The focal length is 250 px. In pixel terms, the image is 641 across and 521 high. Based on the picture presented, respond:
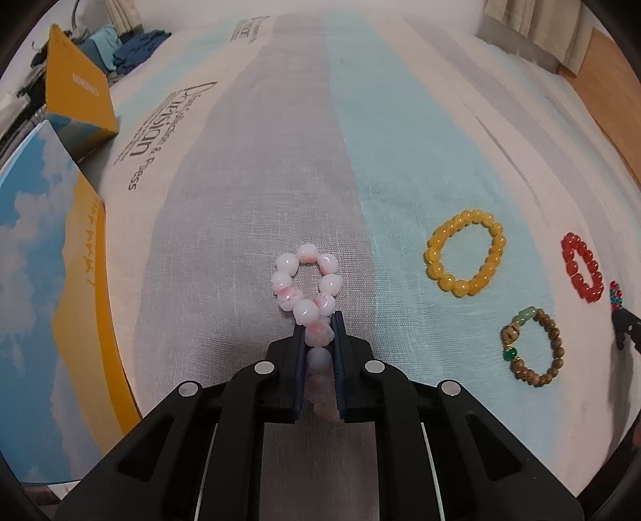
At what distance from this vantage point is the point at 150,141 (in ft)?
0.709

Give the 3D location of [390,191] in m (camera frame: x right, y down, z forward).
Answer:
(0.051, -0.052, 0.166)

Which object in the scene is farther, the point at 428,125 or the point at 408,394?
the point at 428,125

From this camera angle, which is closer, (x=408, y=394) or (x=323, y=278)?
(x=408, y=394)

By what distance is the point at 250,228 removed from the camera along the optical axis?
15.1 centimetres

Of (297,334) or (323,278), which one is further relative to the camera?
(323,278)

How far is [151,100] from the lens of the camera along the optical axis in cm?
29.2

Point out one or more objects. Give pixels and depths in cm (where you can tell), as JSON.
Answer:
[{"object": "box", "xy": [43, 256]}, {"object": "yellow bracelet", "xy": [464, 252]}, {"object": "pink bracelet", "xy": [306, 281]}, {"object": "brown bracelet", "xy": [533, 346]}, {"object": "red bracelet", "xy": [581, 266]}, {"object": "cloth", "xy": [256, 168], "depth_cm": 17.8}]

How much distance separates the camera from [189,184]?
0.172 meters

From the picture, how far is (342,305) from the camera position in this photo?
5.05 inches

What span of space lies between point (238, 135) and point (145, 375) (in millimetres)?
211

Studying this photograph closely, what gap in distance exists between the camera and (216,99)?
25.3 centimetres

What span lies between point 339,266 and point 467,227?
10.0 centimetres

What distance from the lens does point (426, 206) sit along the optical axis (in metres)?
0.160

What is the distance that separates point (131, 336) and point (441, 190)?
242mm

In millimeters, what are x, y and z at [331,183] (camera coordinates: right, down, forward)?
(9, -57, 169)

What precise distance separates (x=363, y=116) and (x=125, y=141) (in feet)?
1.015

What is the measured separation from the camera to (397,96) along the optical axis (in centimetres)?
25.0
